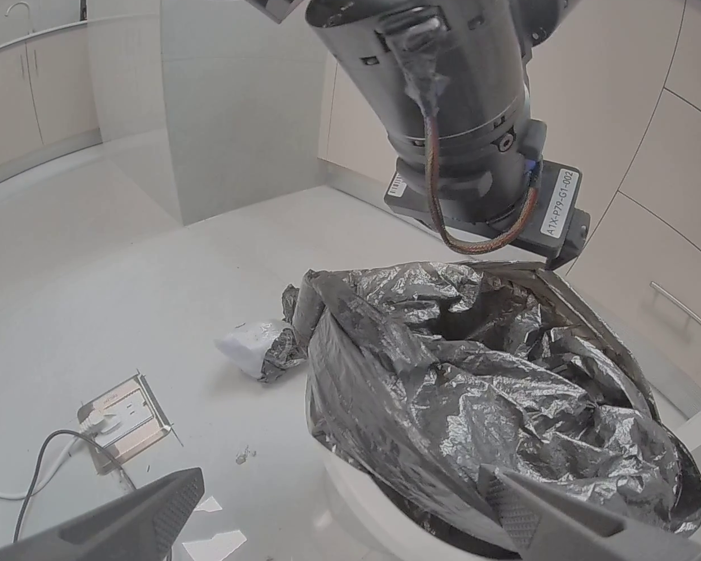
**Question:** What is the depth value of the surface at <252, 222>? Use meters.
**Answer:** 0.760m

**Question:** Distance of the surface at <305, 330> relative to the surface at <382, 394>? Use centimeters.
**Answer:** 7.2cm

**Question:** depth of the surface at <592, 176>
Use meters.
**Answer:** 0.469m

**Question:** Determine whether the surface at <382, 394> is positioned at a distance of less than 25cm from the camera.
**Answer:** Yes

